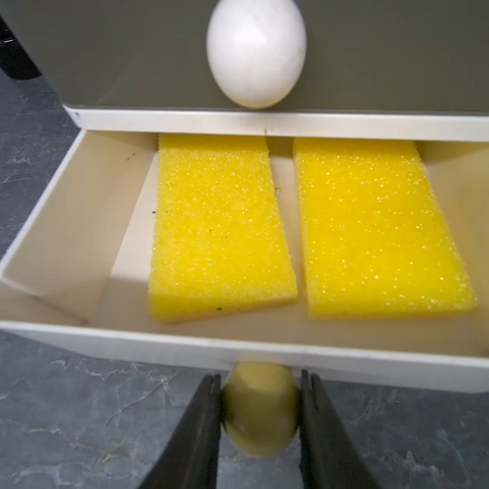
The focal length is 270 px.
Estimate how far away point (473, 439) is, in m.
0.170
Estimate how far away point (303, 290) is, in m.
0.133
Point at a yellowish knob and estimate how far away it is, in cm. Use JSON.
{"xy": [261, 412], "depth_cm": 8.0}
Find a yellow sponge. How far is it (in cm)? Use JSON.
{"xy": [223, 228], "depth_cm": 13.7}
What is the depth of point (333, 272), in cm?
12.5
